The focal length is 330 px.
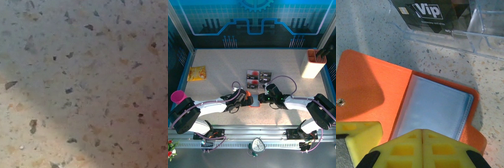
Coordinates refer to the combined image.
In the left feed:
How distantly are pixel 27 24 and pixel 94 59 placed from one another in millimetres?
23

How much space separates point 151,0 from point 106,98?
37mm

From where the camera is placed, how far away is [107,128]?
10.9cm

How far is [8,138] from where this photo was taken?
0.103 m

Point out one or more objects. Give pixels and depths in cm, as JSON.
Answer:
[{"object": "speckled bench", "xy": [40, 40], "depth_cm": 10.5}]

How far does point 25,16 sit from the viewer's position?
104 millimetres

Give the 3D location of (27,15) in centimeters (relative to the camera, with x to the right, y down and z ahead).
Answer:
(-1.7, -2.1, 10.4)

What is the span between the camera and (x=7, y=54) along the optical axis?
103 mm

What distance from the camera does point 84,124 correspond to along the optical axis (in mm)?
108

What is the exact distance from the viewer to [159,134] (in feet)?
0.371

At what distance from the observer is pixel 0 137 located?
103mm

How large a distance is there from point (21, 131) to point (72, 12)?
0.131 ft

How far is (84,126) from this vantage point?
0.108 meters

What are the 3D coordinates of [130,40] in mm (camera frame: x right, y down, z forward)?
(16, -15, 111)

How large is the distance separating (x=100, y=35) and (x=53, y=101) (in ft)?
0.086
